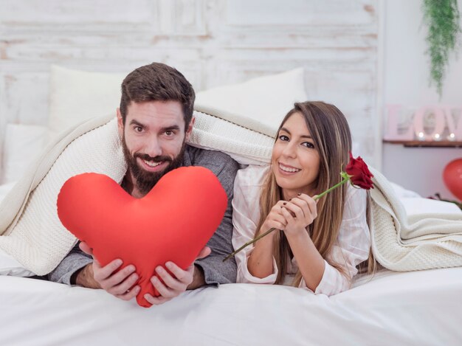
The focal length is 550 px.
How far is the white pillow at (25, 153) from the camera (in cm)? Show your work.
Endpoints: (14, 123), (14, 181)
True span ~ 26.5 cm
Span in pixels = 181 - 123 = 58 px
Distance = focal length * true span / span in pixels = 550 * 26.5 / 58 = 251.3 cm
